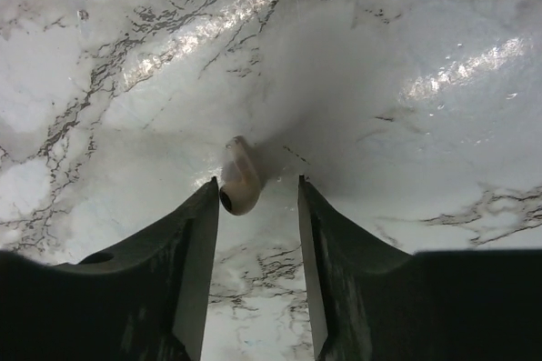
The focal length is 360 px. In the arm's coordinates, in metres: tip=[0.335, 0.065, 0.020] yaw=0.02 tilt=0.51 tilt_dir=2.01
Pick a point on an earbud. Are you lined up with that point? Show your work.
Earbud: at (238, 193)
Spot straight below the gripper: (257, 191)
Offset right in the picture ≈ -0.006 m
Offset up in the picture ≈ 0.002 m
Picture right, in the arm's axes = (cos(yaw), sin(yaw)) = (cos(0.02), sin(0.02)) = (1.000, 0.020)
Picture up, in the arm's axes = (-sin(yaw), cos(yaw)) = (-0.020, 1.000)
Move = offset right * picture right + offset up * picture up = -0.006 * (1.000, 0.020) + 0.002 * (-0.020, 1.000) = (-0.006, 0.002) m
Target = tip + move = (0.335, 0.065) + (-0.006, 0.002) = (0.329, 0.067) m
Distance to move = sqrt((-0.006)^2 + 0.002^2) = 0.006 m
Lined up (within 0.02 m)? 0.006 < 0.02, so yes
